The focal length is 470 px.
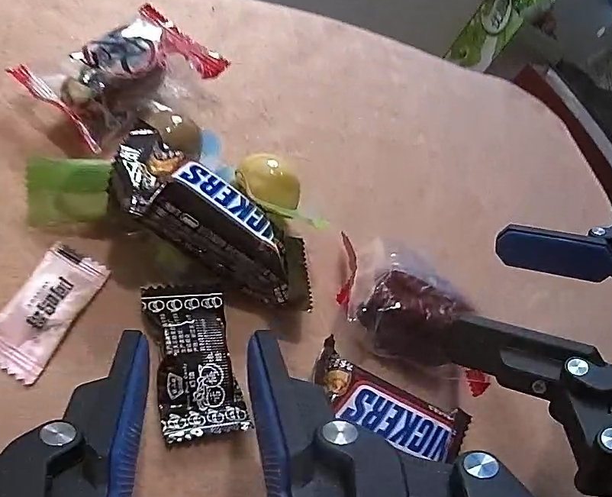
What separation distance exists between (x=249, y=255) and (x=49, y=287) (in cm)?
6.7

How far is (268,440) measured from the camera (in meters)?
0.086

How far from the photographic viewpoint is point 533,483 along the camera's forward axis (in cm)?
19.3

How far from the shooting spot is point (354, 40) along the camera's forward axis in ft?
1.076

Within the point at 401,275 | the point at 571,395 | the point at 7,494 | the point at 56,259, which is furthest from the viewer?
the point at 401,275

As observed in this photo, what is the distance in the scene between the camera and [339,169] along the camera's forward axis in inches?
9.33

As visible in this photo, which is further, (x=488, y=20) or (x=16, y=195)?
(x=488, y=20)

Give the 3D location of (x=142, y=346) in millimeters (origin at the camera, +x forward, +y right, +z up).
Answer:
(108, -39, -24)

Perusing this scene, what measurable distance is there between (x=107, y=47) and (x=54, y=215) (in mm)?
76

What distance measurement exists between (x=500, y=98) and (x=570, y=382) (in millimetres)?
364

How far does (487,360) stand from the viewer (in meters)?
0.146

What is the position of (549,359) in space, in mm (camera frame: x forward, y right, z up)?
(133, 79, -35)

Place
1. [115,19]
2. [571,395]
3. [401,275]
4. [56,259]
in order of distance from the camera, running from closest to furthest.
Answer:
1. [571,395]
2. [56,259]
3. [401,275]
4. [115,19]

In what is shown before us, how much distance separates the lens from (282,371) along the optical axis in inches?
4.10

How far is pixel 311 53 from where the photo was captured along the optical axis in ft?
0.945

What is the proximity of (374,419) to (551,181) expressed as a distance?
1.056 ft

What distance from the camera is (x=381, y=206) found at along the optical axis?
0.238 m

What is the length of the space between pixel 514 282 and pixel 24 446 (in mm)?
264

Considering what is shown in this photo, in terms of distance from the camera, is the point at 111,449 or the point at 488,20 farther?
the point at 488,20

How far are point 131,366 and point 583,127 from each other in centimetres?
90.4

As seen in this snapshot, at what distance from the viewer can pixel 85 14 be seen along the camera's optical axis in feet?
0.695

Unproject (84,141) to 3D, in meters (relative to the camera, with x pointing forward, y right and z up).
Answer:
(0.171, -0.088, 0.043)

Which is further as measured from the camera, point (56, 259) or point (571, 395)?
point (56, 259)
